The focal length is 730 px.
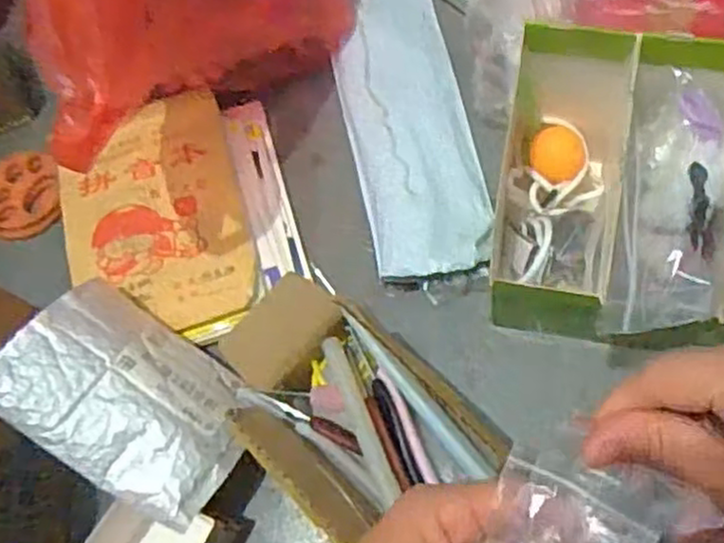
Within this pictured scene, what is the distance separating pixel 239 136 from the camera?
0.581 metres

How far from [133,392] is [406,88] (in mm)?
294

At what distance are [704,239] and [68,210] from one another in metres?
0.450

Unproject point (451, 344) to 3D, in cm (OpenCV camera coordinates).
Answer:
(6.4, 5.0, 51.7)

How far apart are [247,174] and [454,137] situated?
16.2 cm

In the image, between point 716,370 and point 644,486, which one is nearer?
point 716,370

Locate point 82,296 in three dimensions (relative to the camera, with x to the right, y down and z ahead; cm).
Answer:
(-17.2, 1.4, 48.1)

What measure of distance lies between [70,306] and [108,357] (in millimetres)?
41

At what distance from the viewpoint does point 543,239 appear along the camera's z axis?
0.478 m

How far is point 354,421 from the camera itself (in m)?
0.416

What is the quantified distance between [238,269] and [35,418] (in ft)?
0.521

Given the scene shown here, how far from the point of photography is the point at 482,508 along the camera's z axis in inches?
10.93

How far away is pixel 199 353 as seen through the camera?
20.06 inches

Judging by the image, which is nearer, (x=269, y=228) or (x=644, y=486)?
(x=644, y=486)

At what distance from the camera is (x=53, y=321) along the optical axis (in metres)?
0.459

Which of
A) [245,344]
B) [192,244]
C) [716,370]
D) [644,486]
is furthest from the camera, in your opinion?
[192,244]

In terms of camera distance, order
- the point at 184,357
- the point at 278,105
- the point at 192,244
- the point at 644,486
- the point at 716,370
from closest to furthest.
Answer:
the point at 716,370 < the point at 644,486 < the point at 184,357 < the point at 192,244 < the point at 278,105

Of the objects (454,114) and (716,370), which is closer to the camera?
(716,370)

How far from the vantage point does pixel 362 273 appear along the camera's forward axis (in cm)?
56.0

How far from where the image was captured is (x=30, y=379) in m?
0.444

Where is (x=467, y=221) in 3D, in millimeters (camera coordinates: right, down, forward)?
(77, -37, 523)

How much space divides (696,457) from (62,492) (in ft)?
1.324

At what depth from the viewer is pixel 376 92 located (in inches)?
22.39
